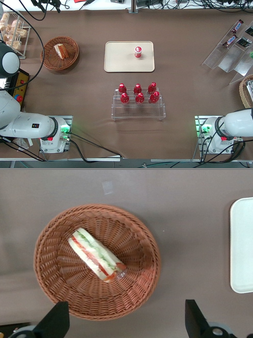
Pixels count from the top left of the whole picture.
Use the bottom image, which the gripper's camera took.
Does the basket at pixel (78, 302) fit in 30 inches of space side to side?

yes

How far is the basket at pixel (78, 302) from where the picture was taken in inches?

20.0 inches

